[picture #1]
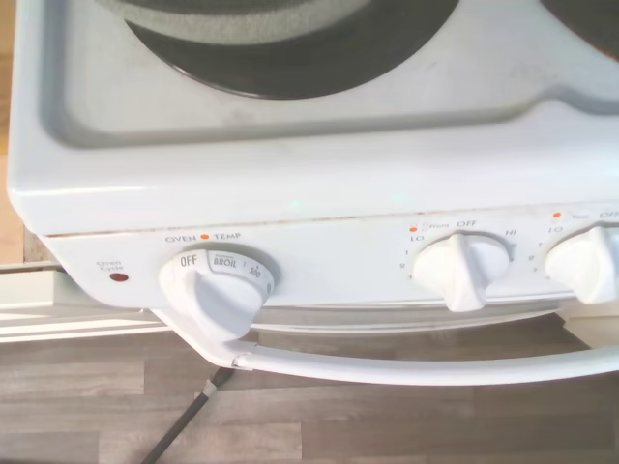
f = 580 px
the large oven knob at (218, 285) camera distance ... 29.7 cm
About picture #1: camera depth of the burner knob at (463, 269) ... 28.6 cm
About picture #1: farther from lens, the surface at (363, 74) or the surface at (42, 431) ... The surface at (42, 431)
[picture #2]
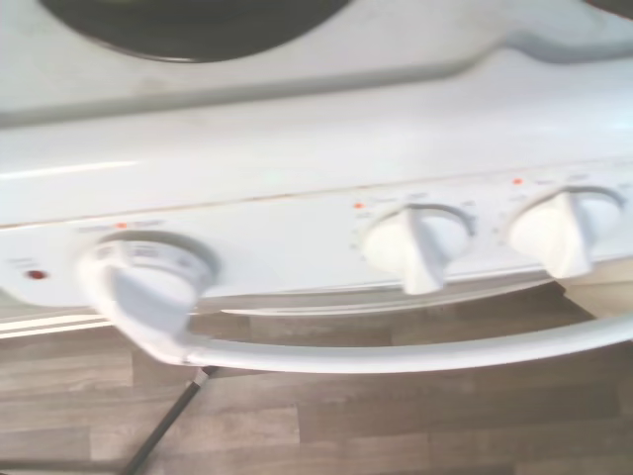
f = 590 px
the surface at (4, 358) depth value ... 117.8 cm
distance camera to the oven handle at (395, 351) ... 37.0 cm
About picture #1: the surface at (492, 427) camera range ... 115.3 cm
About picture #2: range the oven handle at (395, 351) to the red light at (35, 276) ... 20.8 cm
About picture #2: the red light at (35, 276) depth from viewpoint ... 29.7 cm
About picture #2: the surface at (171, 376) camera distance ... 116.6 cm
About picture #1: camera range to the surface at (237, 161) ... 26.3 cm
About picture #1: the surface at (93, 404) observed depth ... 117.8 cm
